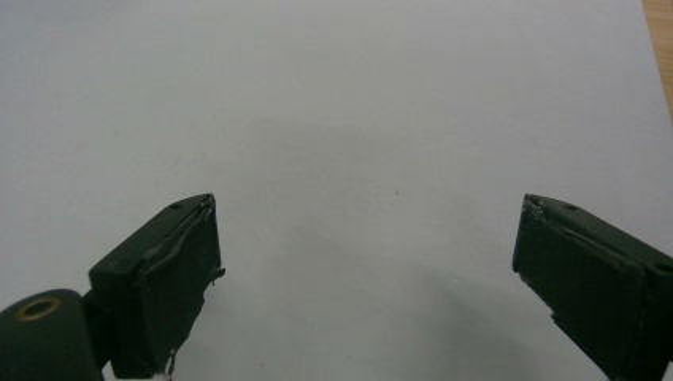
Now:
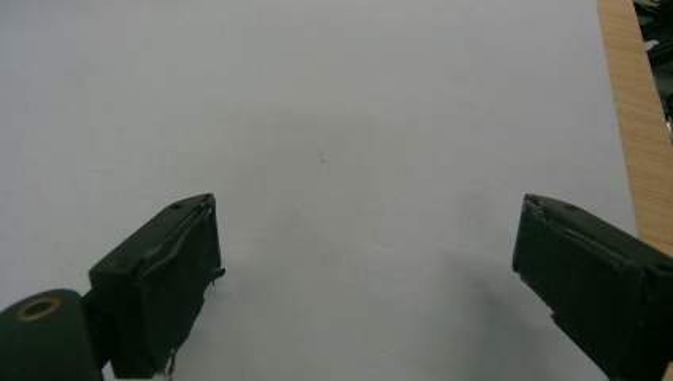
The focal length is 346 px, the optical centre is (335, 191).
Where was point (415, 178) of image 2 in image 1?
[485, 212]
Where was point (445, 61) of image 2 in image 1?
[505, 95]
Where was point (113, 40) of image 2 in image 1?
[188, 63]
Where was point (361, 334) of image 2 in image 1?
[444, 364]
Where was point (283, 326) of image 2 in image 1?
[370, 353]
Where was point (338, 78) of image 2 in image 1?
[405, 109]
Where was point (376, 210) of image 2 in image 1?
[450, 242]
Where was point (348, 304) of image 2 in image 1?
[430, 334]
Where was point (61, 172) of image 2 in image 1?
[150, 192]
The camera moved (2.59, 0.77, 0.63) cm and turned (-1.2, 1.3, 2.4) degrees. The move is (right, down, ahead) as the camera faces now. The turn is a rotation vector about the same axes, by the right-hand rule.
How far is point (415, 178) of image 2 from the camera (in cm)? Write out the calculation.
In image 1: (485, 212)
Lens distortion: small
Corrected for the turn = (485, 212) rotated by (1.2, -1.3, -2.4) degrees = (476, 199)
Shift in x = 476 - 415 = 61 px
Pixels from centre = 476 - 335 = 141 px
Depth = (focal length × move right - pixels from centre × move ahead) / shift = (346 × 2.59 - 141 × 0.63) / 61 = (896.14 - 88.83) / 61 = 807.31 / 61 = 13.2 cm
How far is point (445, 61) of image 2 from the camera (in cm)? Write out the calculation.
In image 1: (505, 95)
Lens distortion: small
Corrected for the turn = (505, 95) rotated by (1.2, -1.3, -2.4) degrees = (492, 81)
Shift in x = 492 - 445 = 47 px
Pixels from centre = 492 - 335 = 157 px
Depth = (focal length × move right - pixels from centre × move ahead) / shift = (346 × 2.59 - 157 × 0.63) / 47 = (896.14 - 98.91) / 47 = 797.23 / 47 = 17.0 cm
